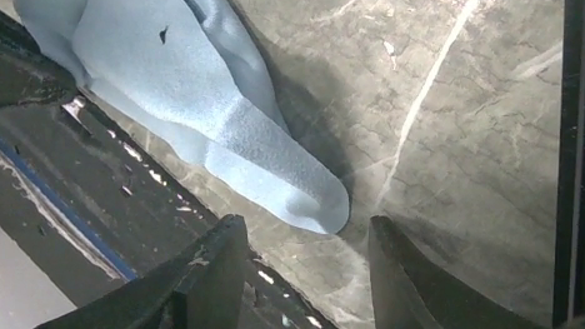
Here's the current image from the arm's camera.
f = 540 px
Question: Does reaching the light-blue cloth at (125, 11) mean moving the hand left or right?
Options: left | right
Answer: left

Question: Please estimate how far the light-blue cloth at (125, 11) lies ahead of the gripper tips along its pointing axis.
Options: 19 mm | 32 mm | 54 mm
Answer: 54 mm

